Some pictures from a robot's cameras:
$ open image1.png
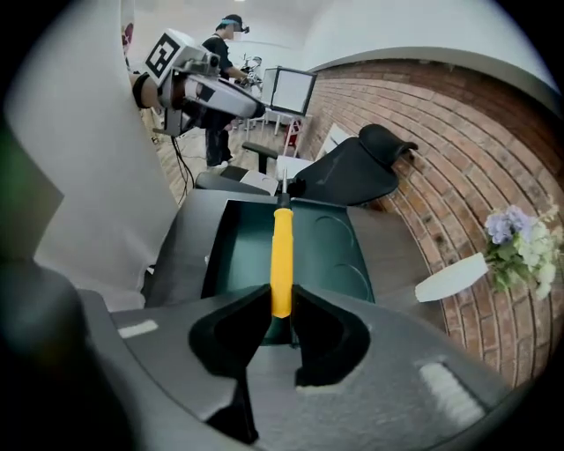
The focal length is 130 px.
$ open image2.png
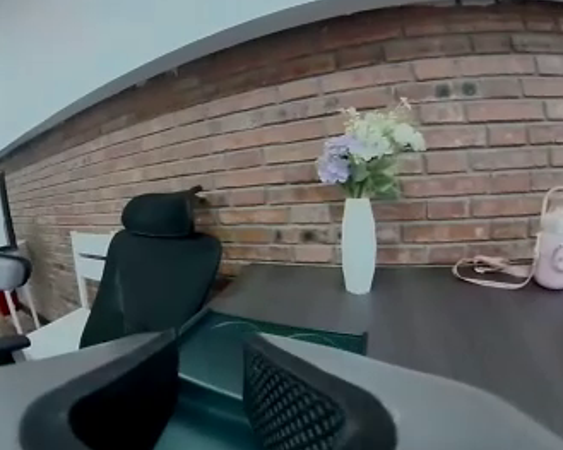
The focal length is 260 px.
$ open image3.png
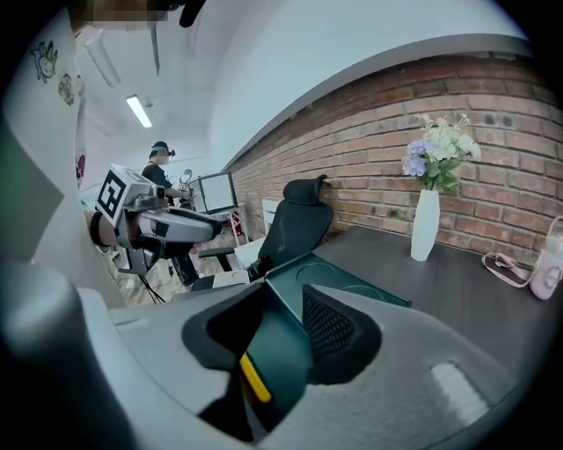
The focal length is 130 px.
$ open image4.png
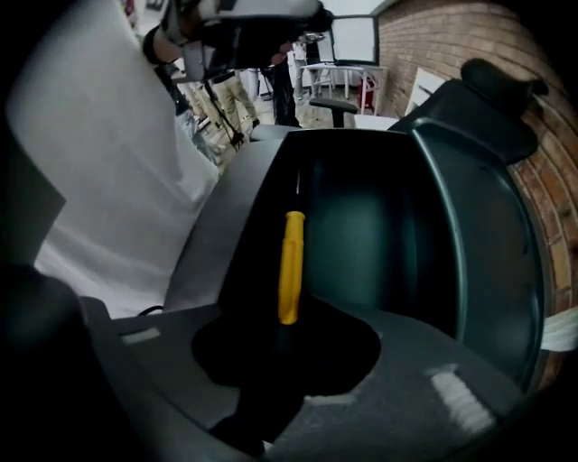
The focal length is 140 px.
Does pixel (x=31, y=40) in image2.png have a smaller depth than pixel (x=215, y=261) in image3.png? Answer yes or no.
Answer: Yes.
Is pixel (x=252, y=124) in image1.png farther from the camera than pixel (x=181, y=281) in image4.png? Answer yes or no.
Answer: Yes.
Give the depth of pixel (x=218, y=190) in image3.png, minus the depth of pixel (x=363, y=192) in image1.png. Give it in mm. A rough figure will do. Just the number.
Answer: 956
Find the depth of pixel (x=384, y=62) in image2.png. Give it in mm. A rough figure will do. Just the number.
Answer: 600
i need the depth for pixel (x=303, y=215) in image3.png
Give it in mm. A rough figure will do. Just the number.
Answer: 664
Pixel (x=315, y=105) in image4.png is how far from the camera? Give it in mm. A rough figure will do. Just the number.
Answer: 533
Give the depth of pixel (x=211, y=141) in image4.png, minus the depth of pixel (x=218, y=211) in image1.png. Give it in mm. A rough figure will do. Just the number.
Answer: 1716
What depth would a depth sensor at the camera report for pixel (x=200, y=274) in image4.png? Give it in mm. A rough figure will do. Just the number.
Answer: 137
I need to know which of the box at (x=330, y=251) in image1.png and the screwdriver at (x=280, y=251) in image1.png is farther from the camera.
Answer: box
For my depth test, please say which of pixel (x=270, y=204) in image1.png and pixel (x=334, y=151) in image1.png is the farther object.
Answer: pixel (x=334, y=151) in image1.png
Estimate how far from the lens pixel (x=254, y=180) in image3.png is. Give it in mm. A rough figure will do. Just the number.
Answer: 1475
